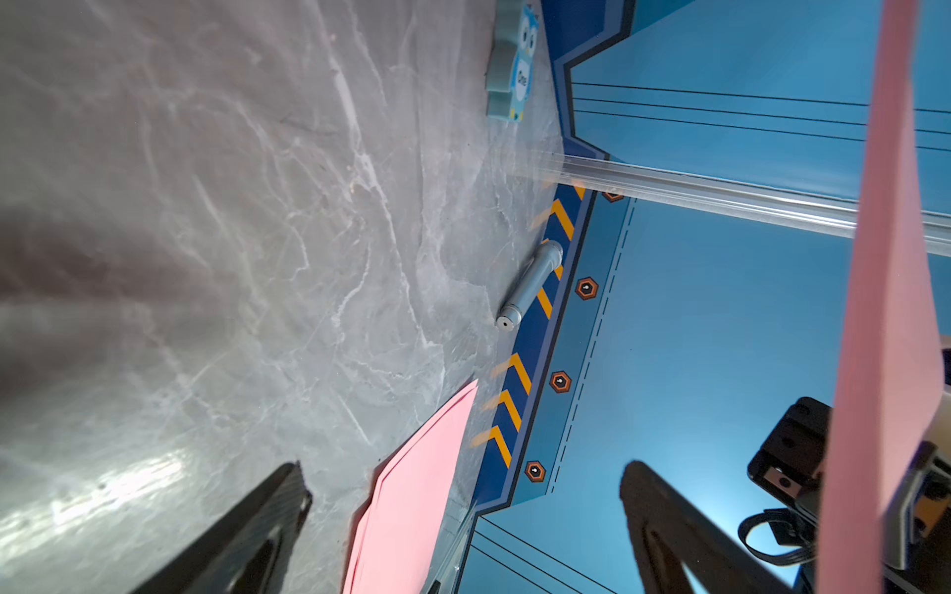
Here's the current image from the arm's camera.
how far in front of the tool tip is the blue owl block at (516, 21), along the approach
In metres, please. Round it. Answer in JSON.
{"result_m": 0.22}

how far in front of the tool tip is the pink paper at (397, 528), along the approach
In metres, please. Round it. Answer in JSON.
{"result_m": 0.13}

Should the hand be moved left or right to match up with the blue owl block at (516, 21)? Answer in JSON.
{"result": "right"}

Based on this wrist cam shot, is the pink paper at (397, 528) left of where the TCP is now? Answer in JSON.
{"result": true}

